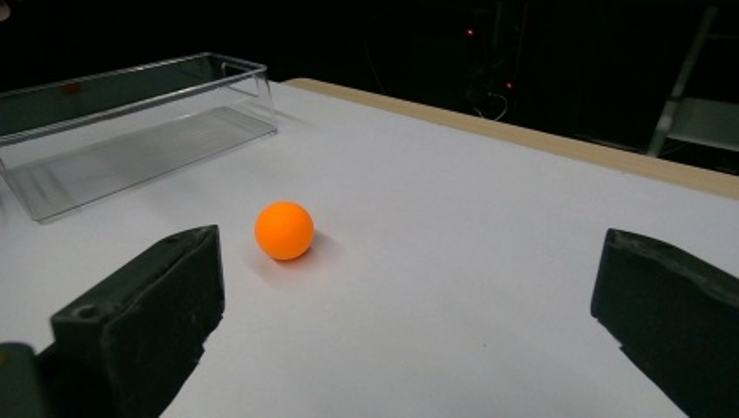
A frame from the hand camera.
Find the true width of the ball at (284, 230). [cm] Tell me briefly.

Something like 4.0 cm.

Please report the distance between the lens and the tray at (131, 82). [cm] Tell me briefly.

I'd estimate 44.3 cm.

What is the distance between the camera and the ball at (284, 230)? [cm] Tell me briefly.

That's 24.4 cm.

